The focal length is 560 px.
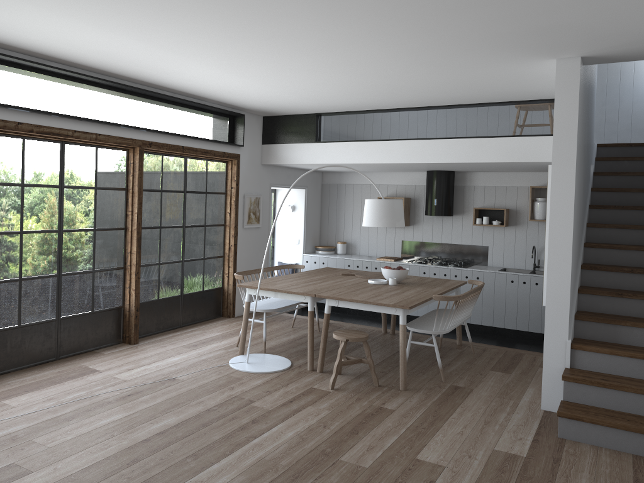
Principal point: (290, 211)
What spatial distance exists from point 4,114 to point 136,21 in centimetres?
171

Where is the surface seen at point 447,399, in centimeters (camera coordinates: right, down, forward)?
(134, 159, 471)

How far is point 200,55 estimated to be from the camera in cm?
472

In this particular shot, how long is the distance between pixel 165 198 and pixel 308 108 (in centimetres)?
218

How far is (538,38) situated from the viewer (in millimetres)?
3937

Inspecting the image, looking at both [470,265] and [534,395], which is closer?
[534,395]

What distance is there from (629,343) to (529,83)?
2.51 meters

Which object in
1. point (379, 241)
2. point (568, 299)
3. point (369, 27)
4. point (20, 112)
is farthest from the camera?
point (379, 241)

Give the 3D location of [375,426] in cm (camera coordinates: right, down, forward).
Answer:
(63, 158, 408)

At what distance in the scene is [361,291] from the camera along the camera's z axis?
18.3 ft

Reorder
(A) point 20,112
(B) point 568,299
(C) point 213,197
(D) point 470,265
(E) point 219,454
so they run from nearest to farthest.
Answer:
(E) point 219,454 → (B) point 568,299 → (A) point 20,112 → (C) point 213,197 → (D) point 470,265

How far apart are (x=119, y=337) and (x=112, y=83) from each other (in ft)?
8.94

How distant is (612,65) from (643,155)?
1615 mm

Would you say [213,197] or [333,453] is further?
[213,197]

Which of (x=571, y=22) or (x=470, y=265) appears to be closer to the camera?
(x=571, y=22)

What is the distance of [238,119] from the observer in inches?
301

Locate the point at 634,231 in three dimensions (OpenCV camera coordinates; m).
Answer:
(3.34, 0.19, 5.38)

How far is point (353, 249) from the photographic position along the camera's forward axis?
942cm

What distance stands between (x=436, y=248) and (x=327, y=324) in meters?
3.91

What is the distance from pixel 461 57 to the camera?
452cm

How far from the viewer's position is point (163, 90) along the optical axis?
6.35 m

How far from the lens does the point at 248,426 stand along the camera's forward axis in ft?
13.2

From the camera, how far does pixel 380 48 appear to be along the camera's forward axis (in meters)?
4.32
